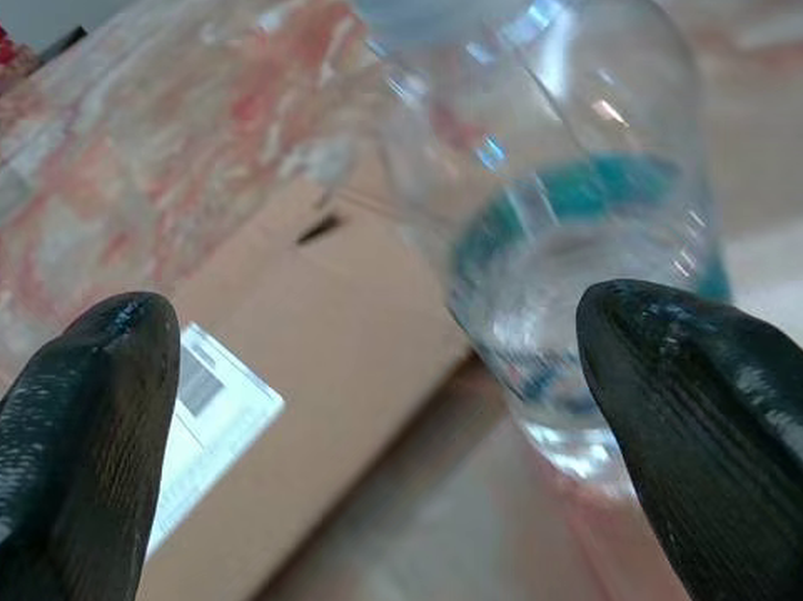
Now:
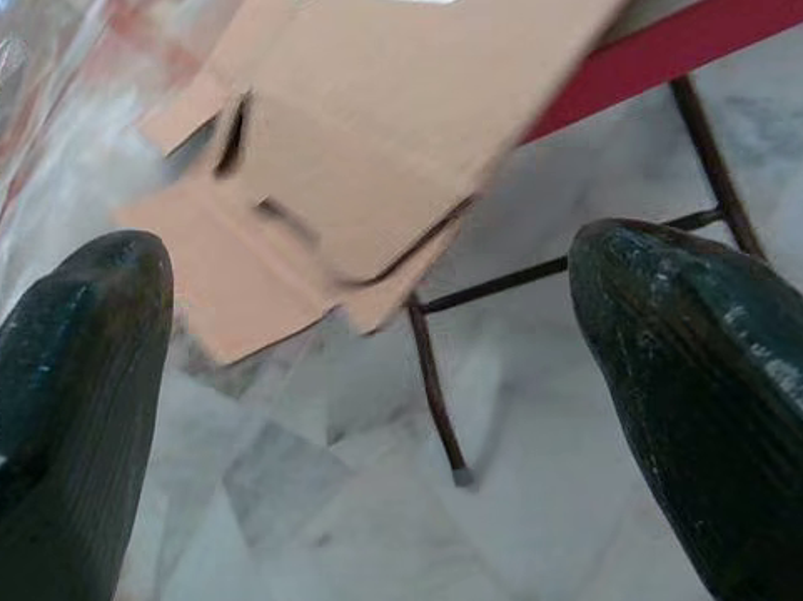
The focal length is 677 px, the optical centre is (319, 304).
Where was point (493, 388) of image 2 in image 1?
hidden
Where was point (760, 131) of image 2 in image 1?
hidden
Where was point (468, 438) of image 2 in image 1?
out of view
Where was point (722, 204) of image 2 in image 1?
hidden
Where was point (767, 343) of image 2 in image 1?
on the gripper
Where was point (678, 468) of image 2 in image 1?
on the gripper
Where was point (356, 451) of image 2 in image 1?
out of view
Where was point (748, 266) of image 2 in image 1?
on the gripper
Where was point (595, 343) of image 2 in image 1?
on the gripper
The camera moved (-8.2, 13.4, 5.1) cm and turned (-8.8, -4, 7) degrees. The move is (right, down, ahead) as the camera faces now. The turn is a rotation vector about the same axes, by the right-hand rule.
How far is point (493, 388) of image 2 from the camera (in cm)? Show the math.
In image 1: hidden, so can't triangulate
Depth by eye ~ 93.1 cm
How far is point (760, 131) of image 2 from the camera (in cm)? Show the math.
In image 1: hidden, so can't triangulate
Depth by eye ~ 86.4 cm
